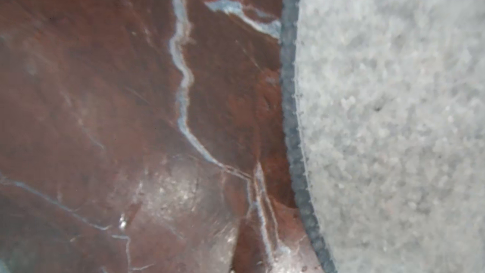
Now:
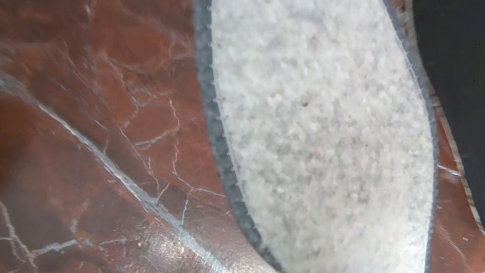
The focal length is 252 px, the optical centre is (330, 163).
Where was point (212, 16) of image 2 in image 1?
moved
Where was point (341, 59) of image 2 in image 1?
moved
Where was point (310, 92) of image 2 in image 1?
moved
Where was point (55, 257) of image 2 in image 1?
out of view
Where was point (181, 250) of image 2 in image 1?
out of view
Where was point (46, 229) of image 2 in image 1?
out of view
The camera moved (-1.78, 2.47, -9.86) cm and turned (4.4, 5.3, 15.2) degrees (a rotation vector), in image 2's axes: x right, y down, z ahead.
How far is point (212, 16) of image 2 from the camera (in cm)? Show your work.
In image 1: it moved, so can't triangulate
Estimated depth ≈ 7.1 cm
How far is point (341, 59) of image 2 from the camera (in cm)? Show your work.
In image 1: it moved, so can't triangulate
Estimated depth ≈ 8.6 cm
